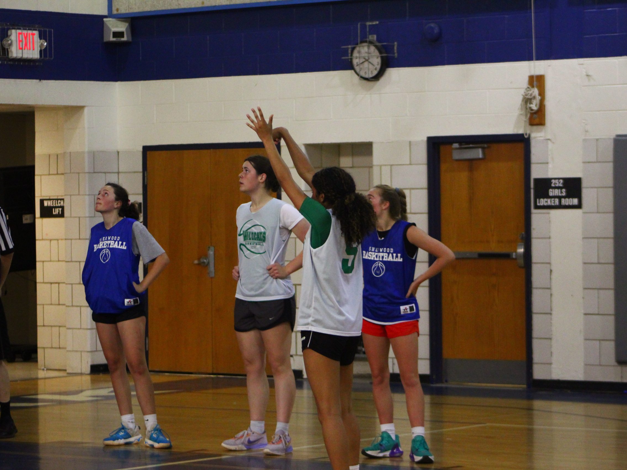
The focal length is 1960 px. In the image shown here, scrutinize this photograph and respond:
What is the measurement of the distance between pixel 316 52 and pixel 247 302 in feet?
24.0

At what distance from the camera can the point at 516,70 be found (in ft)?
57.7

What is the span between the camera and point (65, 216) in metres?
20.6

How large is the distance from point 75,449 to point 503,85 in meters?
6.79

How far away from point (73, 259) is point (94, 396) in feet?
11.5

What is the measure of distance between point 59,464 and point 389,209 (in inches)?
97.4

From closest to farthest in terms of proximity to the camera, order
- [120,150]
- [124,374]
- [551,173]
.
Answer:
1. [124,374]
2. [551,173]
3. [120,150]

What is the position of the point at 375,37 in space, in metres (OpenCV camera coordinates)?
(0.58, -1.86, 18.52)

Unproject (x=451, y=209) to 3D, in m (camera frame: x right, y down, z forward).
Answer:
(1.28, -0.23, 18.24)

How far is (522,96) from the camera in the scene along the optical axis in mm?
17550

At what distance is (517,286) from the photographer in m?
17.8

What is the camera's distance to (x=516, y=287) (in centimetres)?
1780

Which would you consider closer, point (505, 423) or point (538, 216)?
point (505, 423)

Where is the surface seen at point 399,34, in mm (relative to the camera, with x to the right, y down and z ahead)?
(808, -1879, 18386)

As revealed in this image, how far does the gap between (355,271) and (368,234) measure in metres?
0.19

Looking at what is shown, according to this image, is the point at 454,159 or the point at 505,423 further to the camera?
the point at 454,159

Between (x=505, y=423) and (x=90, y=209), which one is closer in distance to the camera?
(x=505, y=423)

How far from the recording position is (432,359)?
18357 millimetres

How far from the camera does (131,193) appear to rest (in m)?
20.5

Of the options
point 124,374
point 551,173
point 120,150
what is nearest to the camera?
point 124,374

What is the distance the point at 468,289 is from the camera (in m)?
18.1

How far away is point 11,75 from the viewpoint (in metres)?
19.2

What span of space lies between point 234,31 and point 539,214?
13.1 feet
